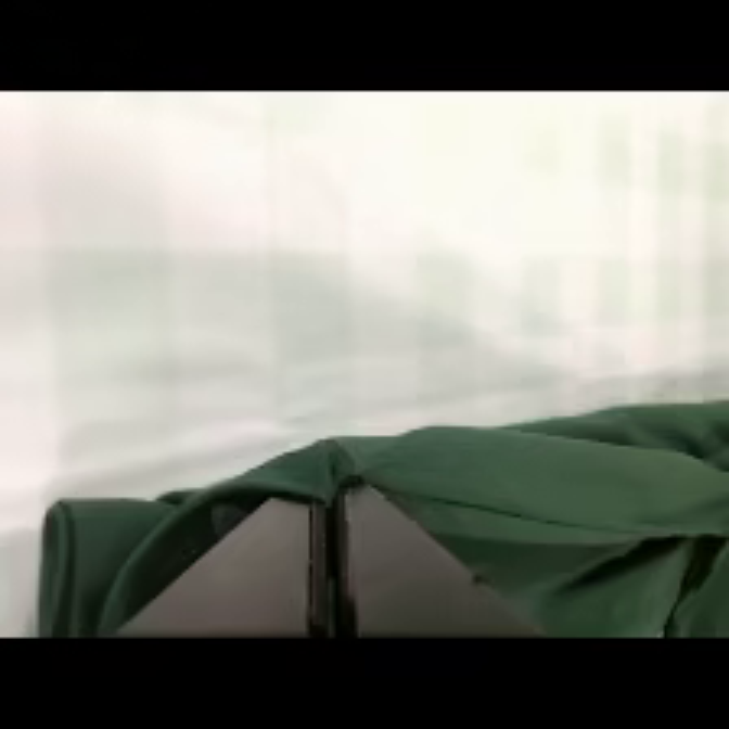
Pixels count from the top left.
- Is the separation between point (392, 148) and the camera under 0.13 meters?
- No.
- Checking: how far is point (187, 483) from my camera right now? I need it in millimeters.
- Around 252 millimeters.
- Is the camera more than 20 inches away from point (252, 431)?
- No.
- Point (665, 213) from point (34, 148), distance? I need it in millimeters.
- Around 412 millimeters.
